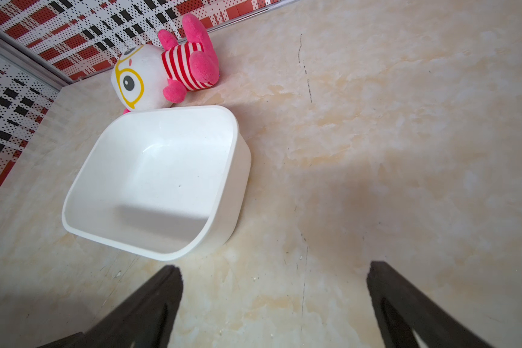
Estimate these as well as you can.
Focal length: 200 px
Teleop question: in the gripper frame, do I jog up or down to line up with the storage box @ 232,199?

down

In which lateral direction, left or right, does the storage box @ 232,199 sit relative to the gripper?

left

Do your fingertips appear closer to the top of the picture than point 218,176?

no

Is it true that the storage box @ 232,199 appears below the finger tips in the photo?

no

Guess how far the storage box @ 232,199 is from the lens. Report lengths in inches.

8.5 inches

